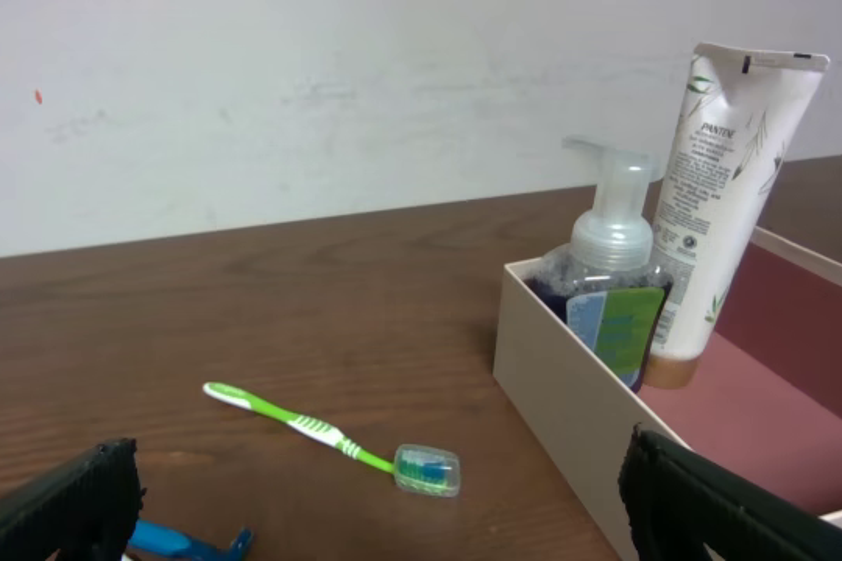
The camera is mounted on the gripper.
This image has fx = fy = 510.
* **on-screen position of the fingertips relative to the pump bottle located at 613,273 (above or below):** below
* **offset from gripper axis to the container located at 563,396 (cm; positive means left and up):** [-10.3, -10.0]
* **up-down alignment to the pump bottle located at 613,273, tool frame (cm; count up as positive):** -4.4
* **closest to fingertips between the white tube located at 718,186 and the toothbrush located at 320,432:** toothbrush
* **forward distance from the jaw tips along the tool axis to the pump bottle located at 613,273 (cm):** 17.7
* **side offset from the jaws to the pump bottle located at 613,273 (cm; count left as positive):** -13.3
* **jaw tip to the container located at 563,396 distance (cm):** 20.3
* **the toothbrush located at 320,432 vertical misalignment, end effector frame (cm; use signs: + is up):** -14.9
